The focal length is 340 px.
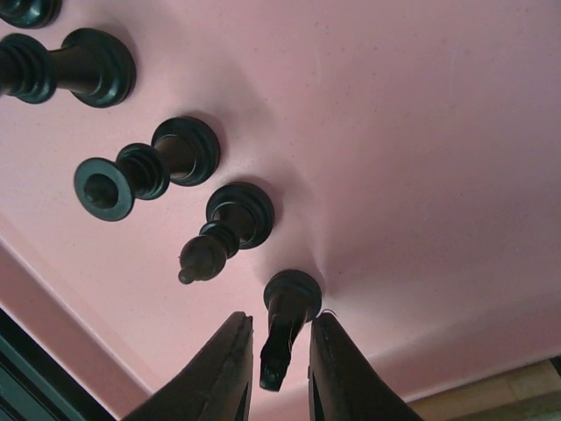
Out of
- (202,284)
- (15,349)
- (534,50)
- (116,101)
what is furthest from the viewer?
(15,349)

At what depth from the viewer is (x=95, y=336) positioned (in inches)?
5.30

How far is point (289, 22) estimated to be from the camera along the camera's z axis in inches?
3.11

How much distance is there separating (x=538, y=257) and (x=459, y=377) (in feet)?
0.125

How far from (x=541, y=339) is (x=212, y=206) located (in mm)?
91

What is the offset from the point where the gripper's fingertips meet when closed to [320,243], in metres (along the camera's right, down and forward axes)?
(0.010, -0.024, 0.003)

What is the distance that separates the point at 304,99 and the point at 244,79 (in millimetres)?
16

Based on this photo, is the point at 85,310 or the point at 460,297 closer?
the point at 460,297

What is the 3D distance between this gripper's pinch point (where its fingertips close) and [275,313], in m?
0.009

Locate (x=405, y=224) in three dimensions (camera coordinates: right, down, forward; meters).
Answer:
(0.033, 0.004, 0.091)

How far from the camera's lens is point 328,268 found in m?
0.101

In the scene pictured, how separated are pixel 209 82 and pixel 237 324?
61 millimetres

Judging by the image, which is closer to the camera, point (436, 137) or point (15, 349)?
point (436, 137)

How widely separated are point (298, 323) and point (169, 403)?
4.4 cm

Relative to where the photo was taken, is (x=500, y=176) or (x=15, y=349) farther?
(x=15, y=349)

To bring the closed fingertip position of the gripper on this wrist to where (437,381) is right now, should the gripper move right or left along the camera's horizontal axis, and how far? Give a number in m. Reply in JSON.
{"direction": "right", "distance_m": 0.043}

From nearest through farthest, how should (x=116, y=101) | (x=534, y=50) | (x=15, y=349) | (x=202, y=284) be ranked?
1. (x=534, y=50)
2. (x=116, y=101)
3. (x=202, y=284)
4. (x=15, y=349)

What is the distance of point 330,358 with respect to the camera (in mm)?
68

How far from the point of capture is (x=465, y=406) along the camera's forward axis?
0.286 ft

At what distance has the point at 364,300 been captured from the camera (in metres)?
0.102

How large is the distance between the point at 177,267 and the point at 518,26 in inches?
4.32

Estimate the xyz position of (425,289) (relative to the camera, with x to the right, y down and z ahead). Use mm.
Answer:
(41, 22, 96)

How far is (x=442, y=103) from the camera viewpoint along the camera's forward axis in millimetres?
78

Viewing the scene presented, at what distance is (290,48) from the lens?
81 mm

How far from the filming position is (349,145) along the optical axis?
8.7cm

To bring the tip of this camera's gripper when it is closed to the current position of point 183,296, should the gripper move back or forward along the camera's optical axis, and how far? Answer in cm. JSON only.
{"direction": "forward", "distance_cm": 2.2}

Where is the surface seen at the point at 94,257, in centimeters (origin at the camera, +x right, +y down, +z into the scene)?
(-6.6, 1.7, 12.0)
